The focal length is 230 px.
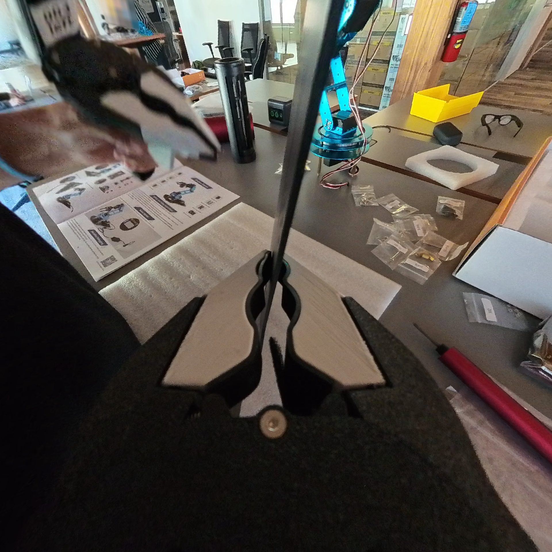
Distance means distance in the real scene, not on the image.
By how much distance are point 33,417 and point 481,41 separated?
15.552 feet

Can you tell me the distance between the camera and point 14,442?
0.13m

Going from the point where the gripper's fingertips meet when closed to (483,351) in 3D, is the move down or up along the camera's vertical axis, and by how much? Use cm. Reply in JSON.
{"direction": "down", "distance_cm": 9.6}

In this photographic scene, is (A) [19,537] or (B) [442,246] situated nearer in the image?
(A) [19,537]

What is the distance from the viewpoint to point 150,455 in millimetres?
47

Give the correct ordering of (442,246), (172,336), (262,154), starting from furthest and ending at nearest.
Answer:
(262,154) > (442,246) > (172,336)

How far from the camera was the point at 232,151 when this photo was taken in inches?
21.70

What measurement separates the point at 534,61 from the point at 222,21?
21.458 ft

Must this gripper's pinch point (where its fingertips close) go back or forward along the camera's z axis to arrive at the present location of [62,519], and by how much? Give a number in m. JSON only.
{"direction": "back", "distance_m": 0.111}

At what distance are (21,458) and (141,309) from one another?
18.9cm

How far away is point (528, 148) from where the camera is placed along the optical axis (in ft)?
3.41

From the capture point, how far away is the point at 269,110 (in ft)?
2.24

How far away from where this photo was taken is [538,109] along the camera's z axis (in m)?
3.39

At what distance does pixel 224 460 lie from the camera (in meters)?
0.05

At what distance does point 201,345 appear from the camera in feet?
0.24

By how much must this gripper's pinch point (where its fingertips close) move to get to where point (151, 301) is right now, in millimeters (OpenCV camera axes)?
(-167, 49, 161)

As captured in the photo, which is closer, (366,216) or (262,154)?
(366,216)

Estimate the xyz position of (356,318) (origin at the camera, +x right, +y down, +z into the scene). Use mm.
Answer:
(29, 15, 85)

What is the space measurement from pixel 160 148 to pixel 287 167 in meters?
0.20

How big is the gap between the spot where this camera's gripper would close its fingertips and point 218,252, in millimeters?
231

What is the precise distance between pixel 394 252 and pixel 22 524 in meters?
0.41

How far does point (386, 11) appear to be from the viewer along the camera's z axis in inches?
118.93

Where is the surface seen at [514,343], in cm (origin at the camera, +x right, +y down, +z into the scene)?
(25.7, 7.3, 25.0)

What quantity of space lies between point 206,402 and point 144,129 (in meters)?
0.24

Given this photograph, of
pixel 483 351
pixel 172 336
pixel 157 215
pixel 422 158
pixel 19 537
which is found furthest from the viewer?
pixel 422 158

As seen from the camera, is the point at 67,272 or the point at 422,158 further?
the point at 422,158

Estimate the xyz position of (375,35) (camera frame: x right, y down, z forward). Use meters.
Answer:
(1.389, -3.343, 3.219)
